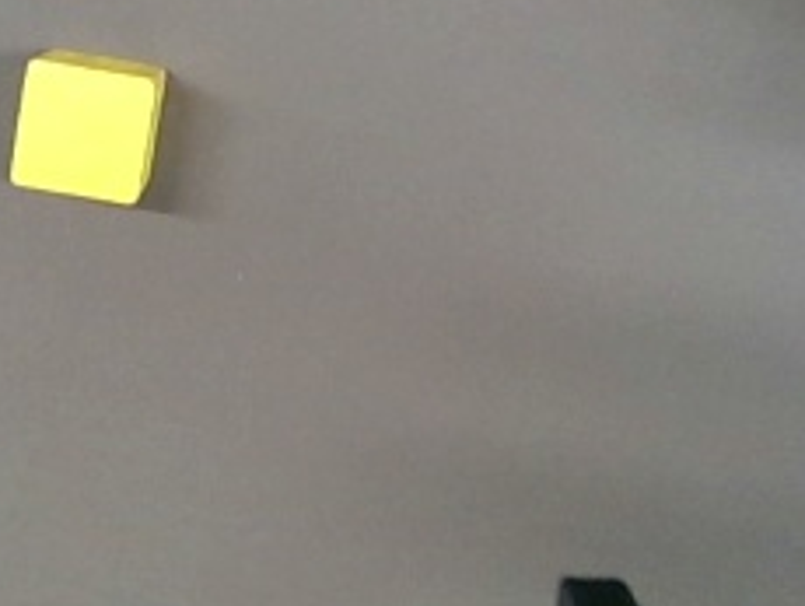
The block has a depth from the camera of 51.4 cm.
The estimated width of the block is 5.7 cm.
